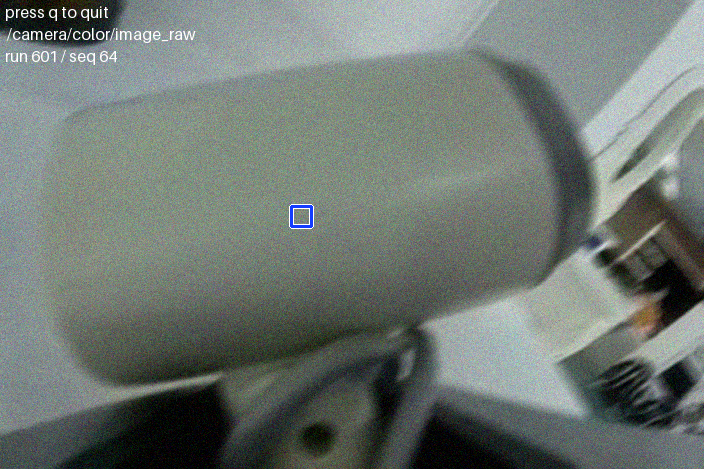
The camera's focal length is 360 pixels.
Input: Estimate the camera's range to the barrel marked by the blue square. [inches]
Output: roughly 2.5 in
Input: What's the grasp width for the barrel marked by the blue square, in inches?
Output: roughly 2.2 in
